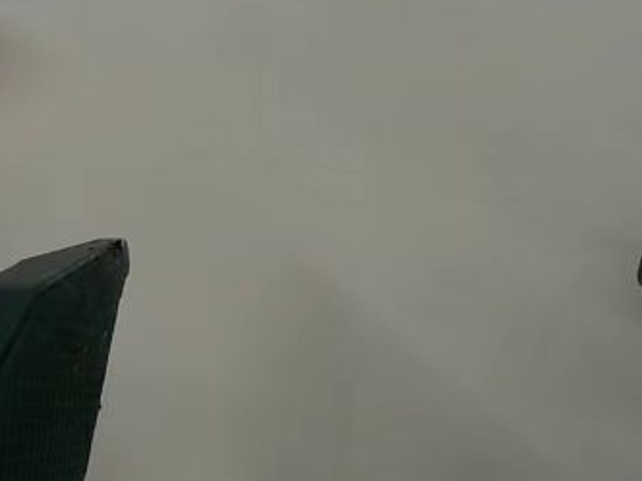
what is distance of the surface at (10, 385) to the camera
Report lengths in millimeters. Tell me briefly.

The range from the camera to the surface at (10, 385) is 67mm.

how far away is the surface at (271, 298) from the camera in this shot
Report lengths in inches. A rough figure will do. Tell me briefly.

The camera sees the surface at (271, 298) at a depth of 7in.

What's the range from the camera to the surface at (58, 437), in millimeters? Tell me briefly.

The surface at (58, 437) sits 77mm from the camera.

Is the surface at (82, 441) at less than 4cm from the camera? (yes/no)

No

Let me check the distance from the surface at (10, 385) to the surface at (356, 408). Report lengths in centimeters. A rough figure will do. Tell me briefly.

Measured point to point, the surface at (10, 385) and the surface at (356, 408) are 9cm apart.

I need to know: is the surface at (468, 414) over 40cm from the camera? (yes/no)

No

